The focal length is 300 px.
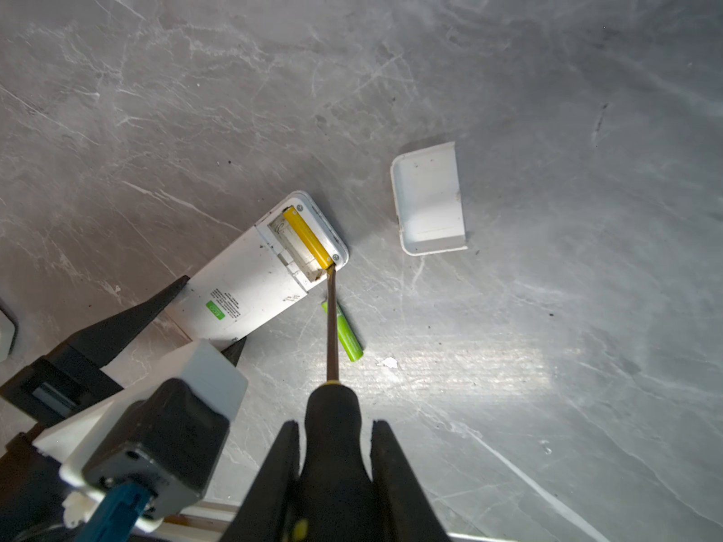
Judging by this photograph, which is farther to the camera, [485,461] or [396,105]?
[485,461]

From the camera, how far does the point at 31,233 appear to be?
0.273 m

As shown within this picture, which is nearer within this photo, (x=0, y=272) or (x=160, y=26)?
(x=160, y=26)

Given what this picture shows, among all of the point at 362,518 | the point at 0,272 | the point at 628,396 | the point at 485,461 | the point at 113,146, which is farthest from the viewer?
the point at 0,272

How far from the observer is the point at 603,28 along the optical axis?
0.154 m

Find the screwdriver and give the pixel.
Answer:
[330,399]

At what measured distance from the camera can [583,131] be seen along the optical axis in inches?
6.47

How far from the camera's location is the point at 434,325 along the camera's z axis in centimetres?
20.1

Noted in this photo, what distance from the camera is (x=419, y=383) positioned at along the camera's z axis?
21.1cm

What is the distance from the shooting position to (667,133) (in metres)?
0.158

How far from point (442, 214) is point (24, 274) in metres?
0.414

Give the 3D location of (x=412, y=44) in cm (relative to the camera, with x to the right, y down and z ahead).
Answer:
(2.8, -12.0, 17.2)

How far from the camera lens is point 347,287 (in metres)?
0.209

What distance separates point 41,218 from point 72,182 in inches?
2.37

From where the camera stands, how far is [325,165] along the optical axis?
19.6 cm

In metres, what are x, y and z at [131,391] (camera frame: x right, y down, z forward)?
(-0.088, 0.043, 0.110)

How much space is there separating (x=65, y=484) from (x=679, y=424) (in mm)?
312

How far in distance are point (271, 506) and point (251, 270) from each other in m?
0.153
